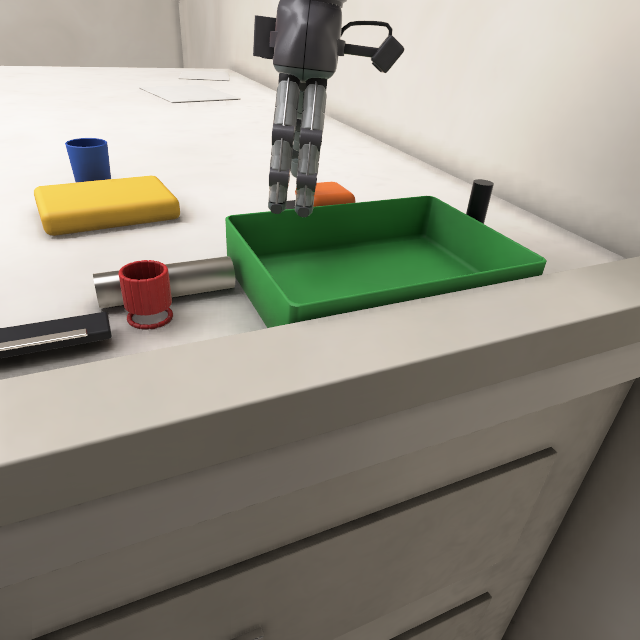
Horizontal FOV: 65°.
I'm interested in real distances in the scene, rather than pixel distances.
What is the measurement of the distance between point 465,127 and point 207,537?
25.66 inches

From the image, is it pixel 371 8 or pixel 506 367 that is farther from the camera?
pixel 371 8

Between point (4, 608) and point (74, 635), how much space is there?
0.195 feet

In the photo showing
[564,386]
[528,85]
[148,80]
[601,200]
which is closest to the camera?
[564,386]

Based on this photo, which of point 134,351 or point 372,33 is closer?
point 134,351

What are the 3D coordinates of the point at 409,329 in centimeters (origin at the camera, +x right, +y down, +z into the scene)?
(5.9, 0.6, 32.9)

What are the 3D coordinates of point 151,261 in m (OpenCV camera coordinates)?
(-0.130, -0.045, 0.384)

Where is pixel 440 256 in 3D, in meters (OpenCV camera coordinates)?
(0.125, -0.066, 0.518)

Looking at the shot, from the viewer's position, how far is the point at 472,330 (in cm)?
33.3

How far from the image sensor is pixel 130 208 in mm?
531

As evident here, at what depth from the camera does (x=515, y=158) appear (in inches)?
26.21

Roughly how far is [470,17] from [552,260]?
1.293ft

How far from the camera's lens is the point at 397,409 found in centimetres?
31.6

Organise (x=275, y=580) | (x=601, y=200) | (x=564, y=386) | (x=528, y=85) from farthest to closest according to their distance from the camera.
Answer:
(x=528, y=85), (x=601, y=200), (x=275, y=580), (x=564, y=386)

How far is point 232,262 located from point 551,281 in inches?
10.38

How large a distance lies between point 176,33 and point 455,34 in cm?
206.0

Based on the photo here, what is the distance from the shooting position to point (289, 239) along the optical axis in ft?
1.611

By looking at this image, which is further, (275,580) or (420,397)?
(275,580)

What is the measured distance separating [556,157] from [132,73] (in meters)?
1.375

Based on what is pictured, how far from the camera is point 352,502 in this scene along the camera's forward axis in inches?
17.82

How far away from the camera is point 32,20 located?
2.103 meters

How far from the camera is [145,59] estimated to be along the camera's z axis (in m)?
2.344

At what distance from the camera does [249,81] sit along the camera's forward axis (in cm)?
152.7
